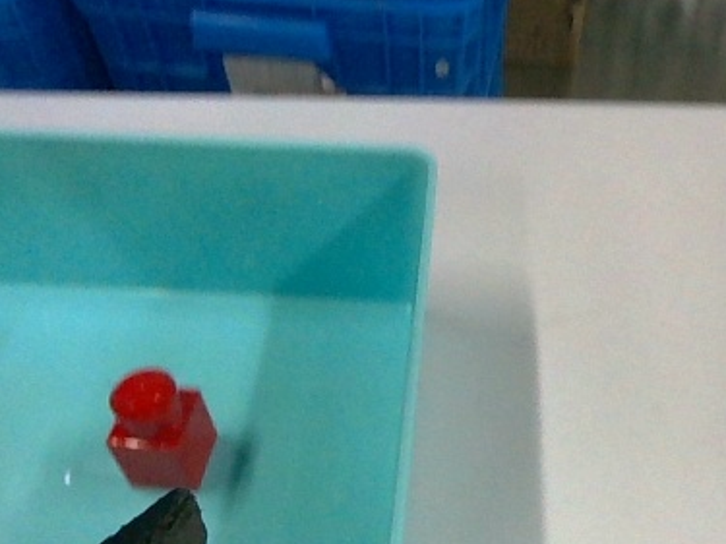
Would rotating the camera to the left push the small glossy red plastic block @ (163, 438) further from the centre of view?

no

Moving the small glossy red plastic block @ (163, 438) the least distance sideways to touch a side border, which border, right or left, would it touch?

left

